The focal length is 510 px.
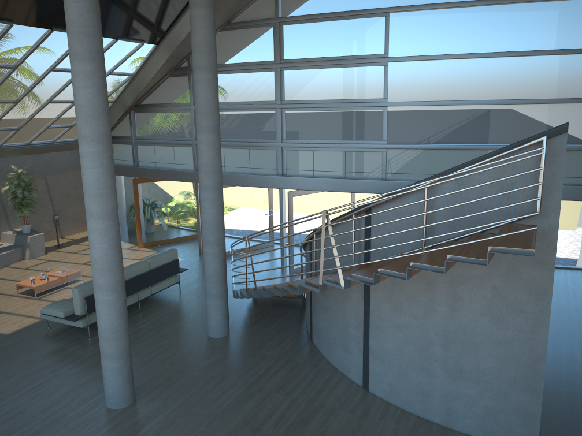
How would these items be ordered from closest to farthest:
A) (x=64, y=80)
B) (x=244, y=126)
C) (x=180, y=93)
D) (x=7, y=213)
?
(x=64, y=80) < (x=244, y=126) < (x=180, y=93) < (x=7, y=213)

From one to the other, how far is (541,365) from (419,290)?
149 centimetres

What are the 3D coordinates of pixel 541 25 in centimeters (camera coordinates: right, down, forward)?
(470, -361, 959)

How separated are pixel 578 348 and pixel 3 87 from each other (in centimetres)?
1134

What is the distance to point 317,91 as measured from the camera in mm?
11309

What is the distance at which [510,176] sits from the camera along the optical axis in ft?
13.3

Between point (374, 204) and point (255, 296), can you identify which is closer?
point (374, 204)

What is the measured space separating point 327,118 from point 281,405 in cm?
663

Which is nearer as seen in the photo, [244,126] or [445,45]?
[445,45]

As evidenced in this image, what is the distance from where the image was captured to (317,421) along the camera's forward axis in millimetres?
6379

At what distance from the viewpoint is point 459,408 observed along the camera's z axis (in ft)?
19.9

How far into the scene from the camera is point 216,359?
7.99 m

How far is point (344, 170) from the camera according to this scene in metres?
11.4

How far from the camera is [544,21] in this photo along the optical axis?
31.4 feet

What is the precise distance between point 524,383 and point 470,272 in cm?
133

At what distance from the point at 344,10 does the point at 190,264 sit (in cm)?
697

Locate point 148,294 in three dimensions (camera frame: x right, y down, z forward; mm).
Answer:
(-2823, 1526, 10187)

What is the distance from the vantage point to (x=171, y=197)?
582 inches

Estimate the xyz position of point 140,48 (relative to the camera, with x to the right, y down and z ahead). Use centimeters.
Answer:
(-325, -368, 1111)

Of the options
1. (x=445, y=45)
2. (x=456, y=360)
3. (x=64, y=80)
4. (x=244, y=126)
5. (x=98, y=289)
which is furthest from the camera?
(x=244, y=126)

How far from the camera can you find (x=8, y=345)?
8.61 m

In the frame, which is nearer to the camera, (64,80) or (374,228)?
(374,228)

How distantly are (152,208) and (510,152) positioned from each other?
36.8 ft
